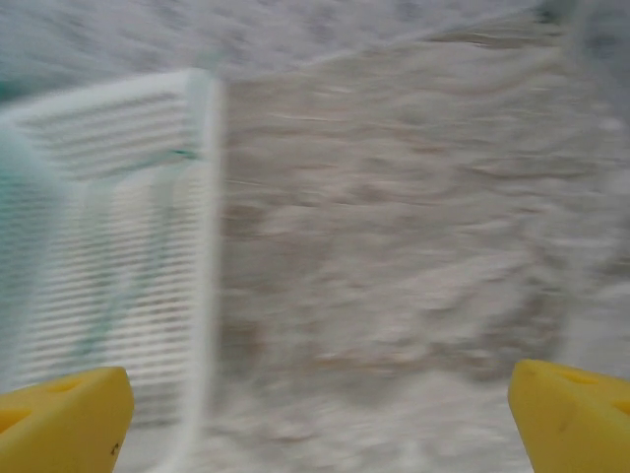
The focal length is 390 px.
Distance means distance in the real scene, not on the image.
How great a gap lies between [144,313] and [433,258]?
269mm

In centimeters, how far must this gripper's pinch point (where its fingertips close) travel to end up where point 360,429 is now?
22.1

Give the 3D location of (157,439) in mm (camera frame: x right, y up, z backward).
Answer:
(-125, -159, -300)

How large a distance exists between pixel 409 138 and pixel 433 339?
21.8cm

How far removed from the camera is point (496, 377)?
286 millimetres

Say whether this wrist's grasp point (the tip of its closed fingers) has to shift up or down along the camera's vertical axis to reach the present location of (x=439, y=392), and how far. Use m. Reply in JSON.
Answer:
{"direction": "down", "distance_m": 0.082}

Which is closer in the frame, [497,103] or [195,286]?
[195,286]

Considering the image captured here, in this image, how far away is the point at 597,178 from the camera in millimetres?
355

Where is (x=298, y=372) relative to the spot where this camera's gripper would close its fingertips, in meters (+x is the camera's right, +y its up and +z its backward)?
(-0.015, -0.075, -0.219)

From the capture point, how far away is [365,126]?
435 millimetres

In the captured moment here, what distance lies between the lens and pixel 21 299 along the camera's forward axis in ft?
1.213

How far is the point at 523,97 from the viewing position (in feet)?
1.374

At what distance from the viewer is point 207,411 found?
307 mm

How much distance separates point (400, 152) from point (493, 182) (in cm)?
9.8

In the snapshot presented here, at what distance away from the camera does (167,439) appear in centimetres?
29.8

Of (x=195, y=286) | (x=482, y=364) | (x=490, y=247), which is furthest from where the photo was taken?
(x=195, y=286)

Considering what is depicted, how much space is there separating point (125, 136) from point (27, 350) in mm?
228

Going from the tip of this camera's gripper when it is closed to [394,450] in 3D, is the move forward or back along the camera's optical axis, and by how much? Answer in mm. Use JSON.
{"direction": "forward", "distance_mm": 181}

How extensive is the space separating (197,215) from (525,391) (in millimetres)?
362

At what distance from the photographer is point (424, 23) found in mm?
510

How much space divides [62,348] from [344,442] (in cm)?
26.7

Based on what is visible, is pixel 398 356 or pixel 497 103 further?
pixel 497 103

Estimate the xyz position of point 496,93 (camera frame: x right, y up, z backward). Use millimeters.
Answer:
(203, 162, -429)

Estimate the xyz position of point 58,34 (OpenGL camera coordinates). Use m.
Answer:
(-0.307, 0.240, -0.453)

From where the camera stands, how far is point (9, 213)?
0.383 meters

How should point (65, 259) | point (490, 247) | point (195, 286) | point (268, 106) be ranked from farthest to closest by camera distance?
point (268, 106)
point (65, 259)
point (195, 286)
point (490, 247)

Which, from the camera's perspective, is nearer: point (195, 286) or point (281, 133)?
point (195, 286)
